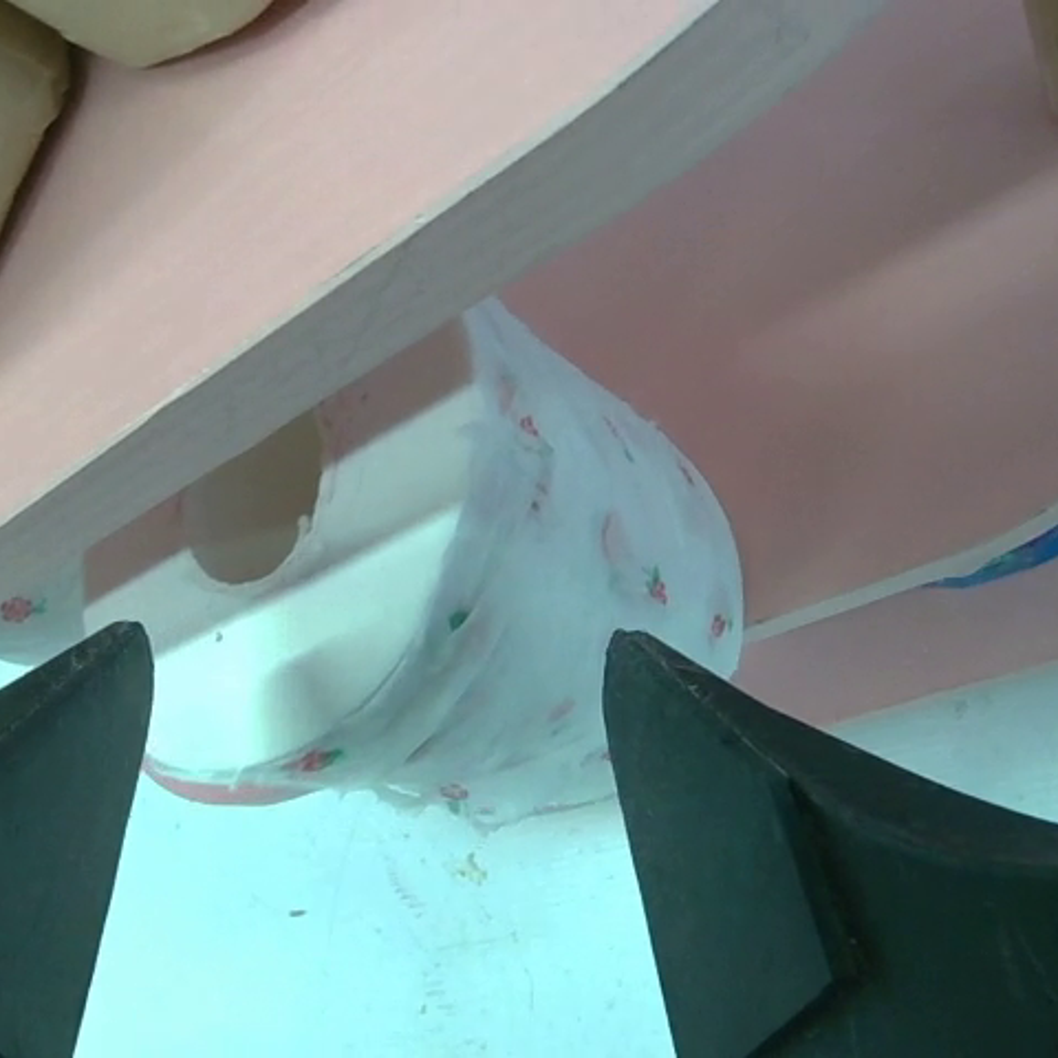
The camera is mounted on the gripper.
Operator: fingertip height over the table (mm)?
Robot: 312
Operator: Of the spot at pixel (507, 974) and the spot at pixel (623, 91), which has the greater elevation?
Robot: spot at pixel (623, 91)
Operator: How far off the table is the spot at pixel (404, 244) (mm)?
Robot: 356
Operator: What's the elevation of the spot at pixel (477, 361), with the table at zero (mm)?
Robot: 307
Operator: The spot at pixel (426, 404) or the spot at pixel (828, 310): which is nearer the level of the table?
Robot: spot at pixel (828, 310)
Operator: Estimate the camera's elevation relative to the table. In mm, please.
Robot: 424
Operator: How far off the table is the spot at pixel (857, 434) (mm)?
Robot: 193
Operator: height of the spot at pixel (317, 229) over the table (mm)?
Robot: 358
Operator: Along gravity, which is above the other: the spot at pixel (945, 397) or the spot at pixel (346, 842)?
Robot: spot at pixel (945, 397)
